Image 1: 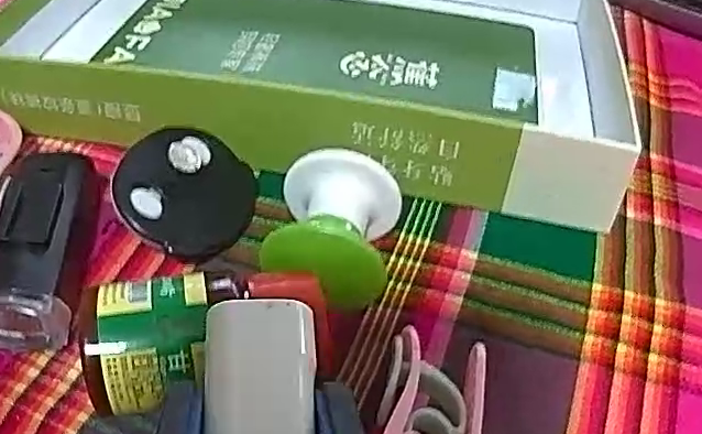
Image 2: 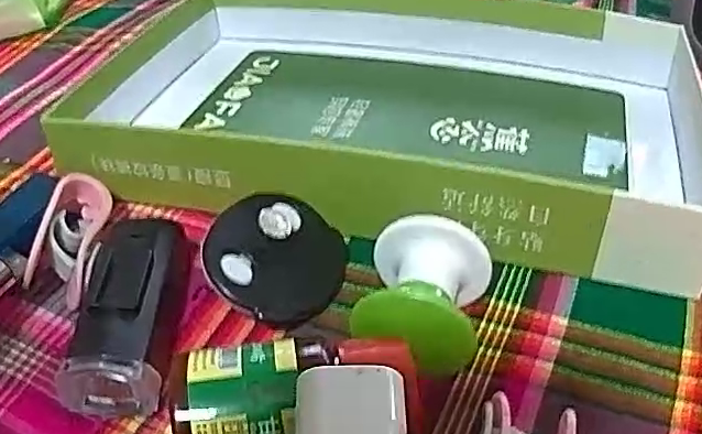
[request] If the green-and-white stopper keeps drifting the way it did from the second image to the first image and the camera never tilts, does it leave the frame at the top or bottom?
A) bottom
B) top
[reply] B) top
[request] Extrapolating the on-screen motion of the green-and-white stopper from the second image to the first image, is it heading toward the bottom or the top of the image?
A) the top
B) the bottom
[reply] A) the top
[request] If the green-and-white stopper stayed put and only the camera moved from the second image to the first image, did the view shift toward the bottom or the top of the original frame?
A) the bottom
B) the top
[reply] A) the bottom
